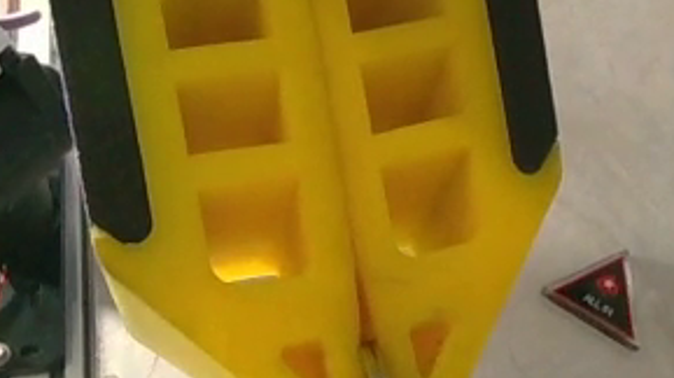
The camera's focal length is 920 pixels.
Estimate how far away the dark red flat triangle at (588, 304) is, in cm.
62.6
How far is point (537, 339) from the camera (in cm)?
57.5
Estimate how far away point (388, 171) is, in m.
0.097
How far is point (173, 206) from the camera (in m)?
0.091
